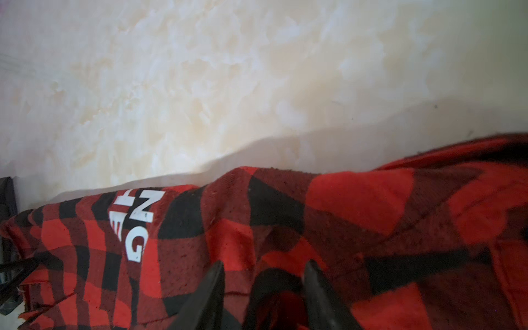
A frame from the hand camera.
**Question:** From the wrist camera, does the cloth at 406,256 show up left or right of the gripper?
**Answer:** From what I can see, right.

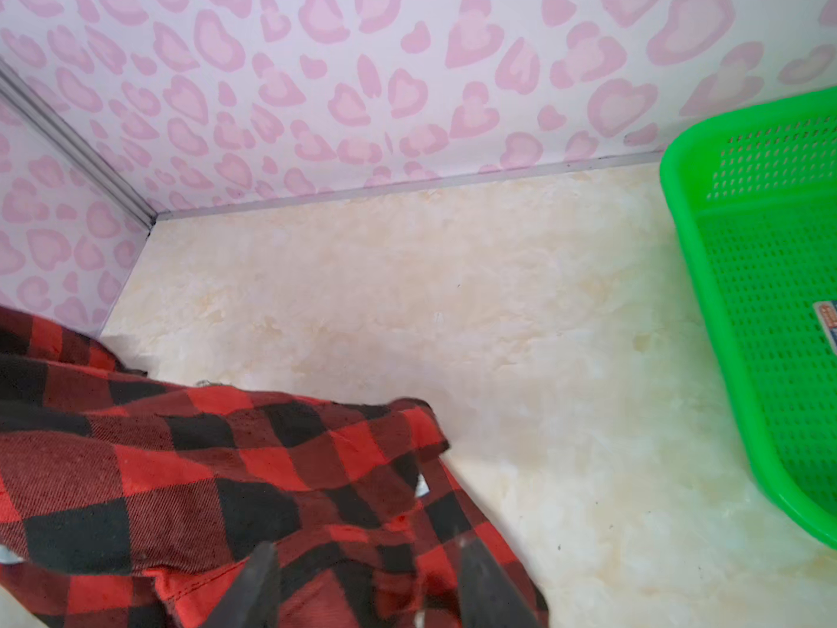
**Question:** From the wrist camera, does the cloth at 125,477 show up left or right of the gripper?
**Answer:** From what I can see, left.

